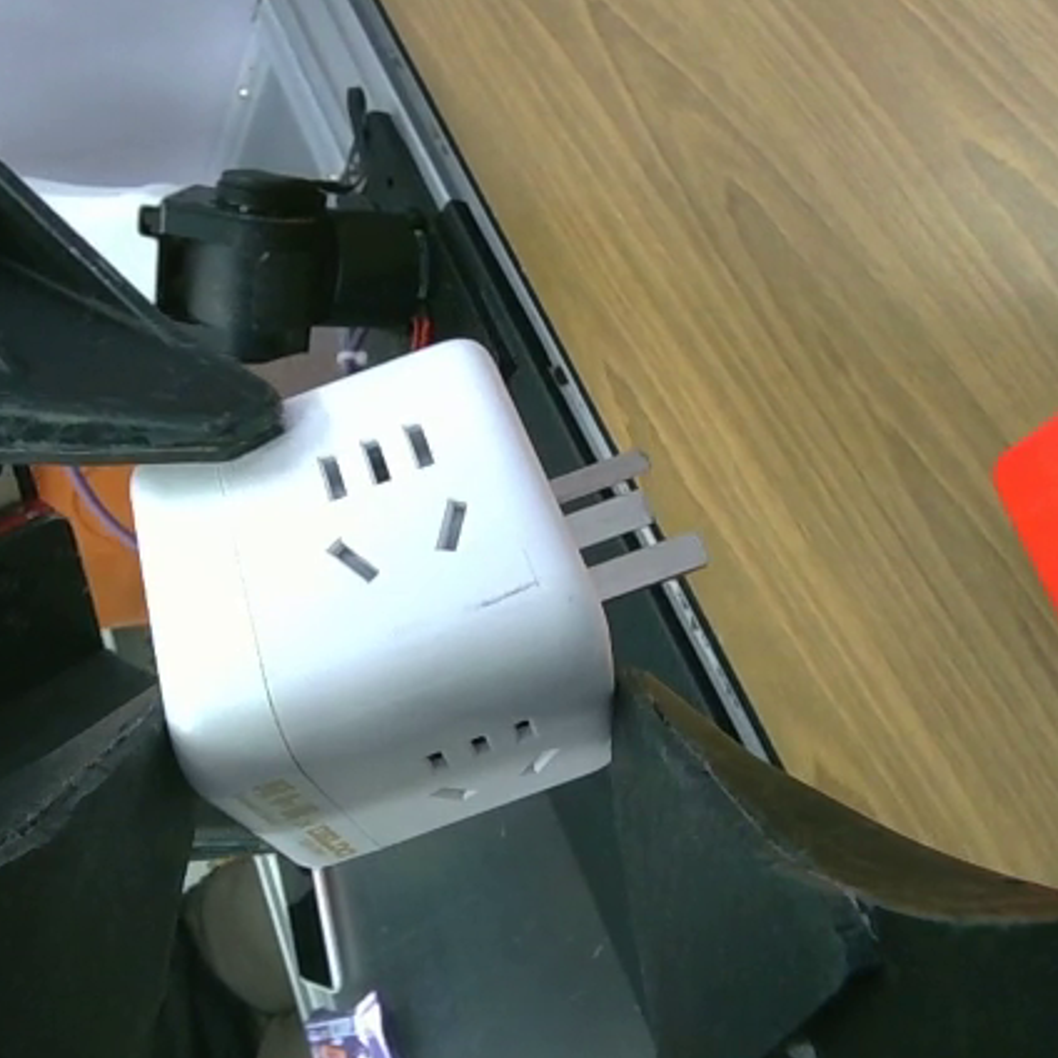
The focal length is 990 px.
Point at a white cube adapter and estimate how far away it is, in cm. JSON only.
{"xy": [378, 620], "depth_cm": 12.5}
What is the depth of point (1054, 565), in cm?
19.4
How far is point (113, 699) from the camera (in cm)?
21.4
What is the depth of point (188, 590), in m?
0.131
